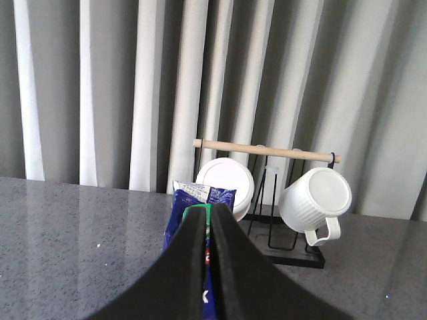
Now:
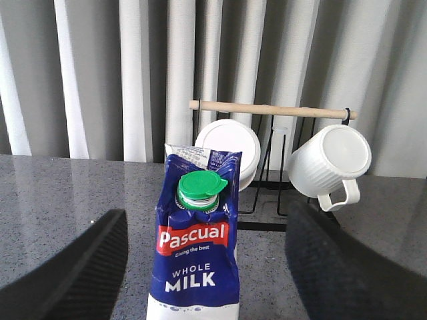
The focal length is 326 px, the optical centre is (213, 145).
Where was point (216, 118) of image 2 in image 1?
[216, 155]
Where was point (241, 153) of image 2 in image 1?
[235, 190]
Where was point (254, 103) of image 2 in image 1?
[251, 142]
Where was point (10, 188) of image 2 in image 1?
[25, 210]
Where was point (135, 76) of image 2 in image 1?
[146, 114]
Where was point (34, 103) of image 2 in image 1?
[52, 133]
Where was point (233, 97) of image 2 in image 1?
[233, 136]
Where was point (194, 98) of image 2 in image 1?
[197, 135]
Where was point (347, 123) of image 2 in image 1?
[332, 166]
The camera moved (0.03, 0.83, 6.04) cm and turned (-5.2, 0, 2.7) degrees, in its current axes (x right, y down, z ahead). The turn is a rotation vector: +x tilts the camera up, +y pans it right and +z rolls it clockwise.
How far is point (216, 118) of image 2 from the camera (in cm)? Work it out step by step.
In image 1: (216, 155)
Lens distortion: small
Without the rotation = (216, 155) rotated by (5.2, 0, -2.7) degrees = (216, 125)
Parallax in y = 125 - 118 = 7 px, too small to triangulate
Depth ~ 59.8 cm
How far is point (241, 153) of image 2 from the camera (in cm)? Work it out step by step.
In image 1: (235, 190)
Lens distortion: small
Without the rotation = (235, 190) rotated by (5.2, 0, -2.7) degrees = (236, 159)
Parallax in y = 159 - 153 = 6 px, too small to triangulate
Depth ~ 26.5 cm
